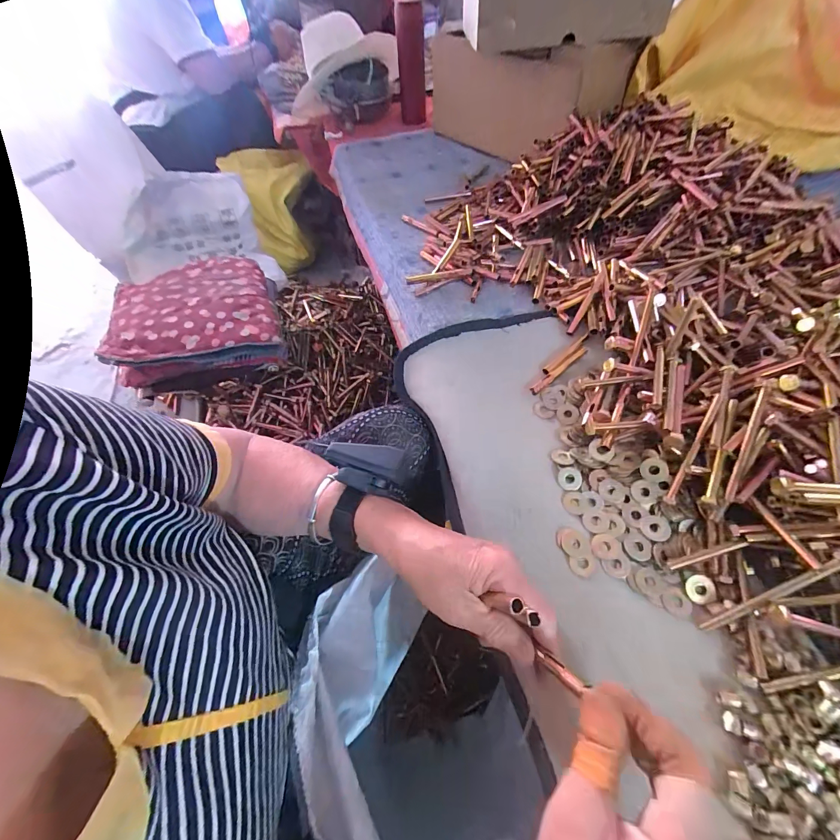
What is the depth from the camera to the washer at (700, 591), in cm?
28.1
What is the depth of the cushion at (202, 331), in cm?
82.5
